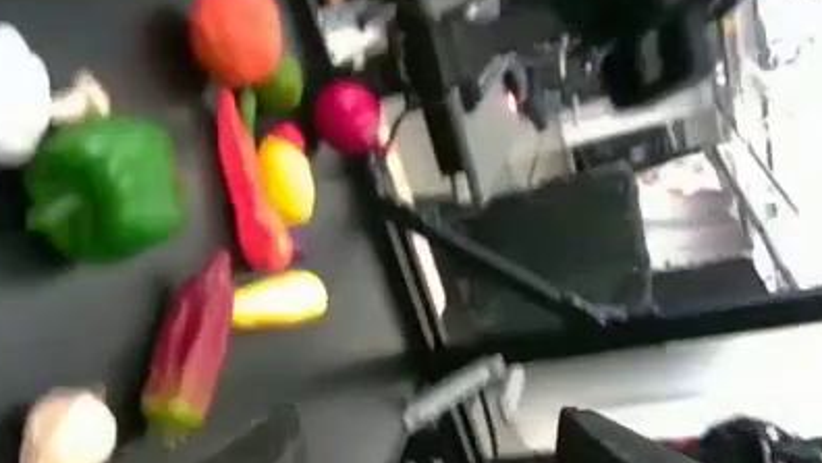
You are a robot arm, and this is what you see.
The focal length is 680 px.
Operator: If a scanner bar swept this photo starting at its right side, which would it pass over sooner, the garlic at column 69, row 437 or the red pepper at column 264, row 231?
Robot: the red pepper
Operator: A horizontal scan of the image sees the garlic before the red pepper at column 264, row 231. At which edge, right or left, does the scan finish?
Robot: right
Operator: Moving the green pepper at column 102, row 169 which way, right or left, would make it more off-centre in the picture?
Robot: left
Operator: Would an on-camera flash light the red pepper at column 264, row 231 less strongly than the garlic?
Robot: yes
